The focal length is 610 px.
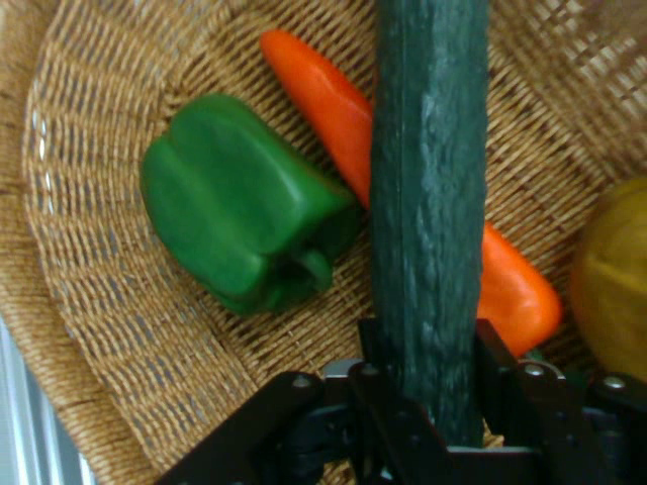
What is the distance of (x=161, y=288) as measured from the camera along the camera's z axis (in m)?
0.296

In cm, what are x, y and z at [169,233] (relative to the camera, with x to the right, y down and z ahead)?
(-6.0, -0.3, 23.7)

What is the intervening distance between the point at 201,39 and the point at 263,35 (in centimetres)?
3.7

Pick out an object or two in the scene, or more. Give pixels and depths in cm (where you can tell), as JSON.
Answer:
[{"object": "red pepper", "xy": [333, 101], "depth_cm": 25.7}, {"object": "yellow-orange vegetable", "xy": [618, 293], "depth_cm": 18.7}, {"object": "cucumber", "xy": [430, 193]}, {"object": "green bell pepper", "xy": [237, 218], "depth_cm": 22.6}]

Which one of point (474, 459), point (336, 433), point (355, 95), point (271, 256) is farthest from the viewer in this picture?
point (355, 95)

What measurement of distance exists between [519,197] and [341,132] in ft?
0.255

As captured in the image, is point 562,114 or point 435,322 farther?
point 562,114

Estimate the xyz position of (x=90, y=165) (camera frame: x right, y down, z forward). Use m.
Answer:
(-0.112, -0.037, 0.295)

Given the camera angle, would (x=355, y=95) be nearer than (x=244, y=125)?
No

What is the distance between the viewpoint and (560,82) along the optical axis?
0.791 ft

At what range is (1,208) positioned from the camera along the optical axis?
0.258 m

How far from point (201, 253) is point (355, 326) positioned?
0.272 ft

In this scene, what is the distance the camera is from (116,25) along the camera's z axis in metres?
0.290

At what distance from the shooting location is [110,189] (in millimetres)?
300

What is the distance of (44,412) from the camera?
333mm

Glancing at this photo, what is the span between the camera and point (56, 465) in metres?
0.330

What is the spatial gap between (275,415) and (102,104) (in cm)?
22.5

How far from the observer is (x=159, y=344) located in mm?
283
